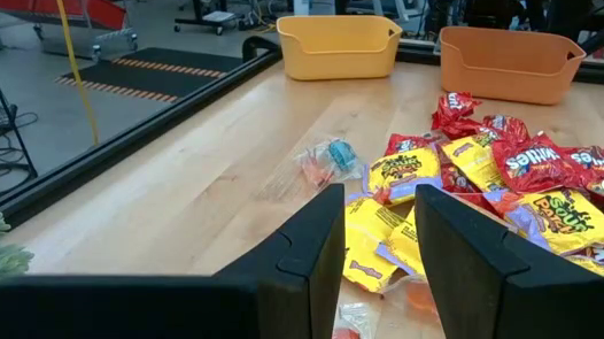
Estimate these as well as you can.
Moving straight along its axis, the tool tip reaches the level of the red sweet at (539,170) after 19 cm.
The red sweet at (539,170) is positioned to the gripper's right.
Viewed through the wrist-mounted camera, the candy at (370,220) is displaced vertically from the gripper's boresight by 11 cm down.
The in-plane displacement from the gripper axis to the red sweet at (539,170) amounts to 15 cm right and 8 cm down.
